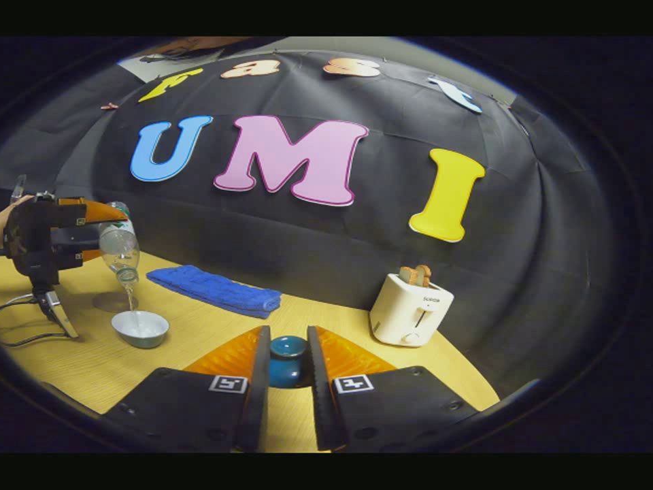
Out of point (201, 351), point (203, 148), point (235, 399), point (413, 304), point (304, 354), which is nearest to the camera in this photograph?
point (235, 399)

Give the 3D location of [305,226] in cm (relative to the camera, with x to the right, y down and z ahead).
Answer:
(-5.4, -5.2, 52.5)

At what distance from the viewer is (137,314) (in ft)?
0.633

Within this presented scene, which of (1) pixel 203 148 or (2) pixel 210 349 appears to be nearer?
(2) pixel 210 349

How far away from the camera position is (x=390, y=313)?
37.7cm

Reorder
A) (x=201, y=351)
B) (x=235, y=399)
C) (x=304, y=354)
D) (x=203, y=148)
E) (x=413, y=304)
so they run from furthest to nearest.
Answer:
(x=203, y=148) → (x=413, y=304) → (x=201, y=351) → (x=304, y=354) → (x=235, y=399)

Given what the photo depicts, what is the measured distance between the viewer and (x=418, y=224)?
20.34 inches

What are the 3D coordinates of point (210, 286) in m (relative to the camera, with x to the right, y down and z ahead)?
(-0.279, 0.114, 0.435)

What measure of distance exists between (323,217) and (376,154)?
247 millimetres

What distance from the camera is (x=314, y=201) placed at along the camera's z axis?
50.7cm

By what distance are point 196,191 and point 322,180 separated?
36.7 centimetres

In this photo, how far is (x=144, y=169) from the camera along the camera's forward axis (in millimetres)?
461

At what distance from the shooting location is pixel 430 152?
1.540 ft

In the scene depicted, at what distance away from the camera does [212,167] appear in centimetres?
48.4

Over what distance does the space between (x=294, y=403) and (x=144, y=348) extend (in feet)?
0.723

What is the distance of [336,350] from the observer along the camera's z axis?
105 mm

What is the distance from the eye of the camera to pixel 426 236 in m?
0.523

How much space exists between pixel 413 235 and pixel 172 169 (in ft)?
2.499

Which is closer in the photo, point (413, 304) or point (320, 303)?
point (413, 304)

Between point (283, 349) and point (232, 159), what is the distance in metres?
0.555

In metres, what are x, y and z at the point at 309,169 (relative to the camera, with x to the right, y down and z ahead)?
(-0.034, -0.220, 0.492)

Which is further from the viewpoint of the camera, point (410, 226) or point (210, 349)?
point (410, 226)

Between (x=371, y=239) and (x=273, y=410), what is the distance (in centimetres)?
47.2
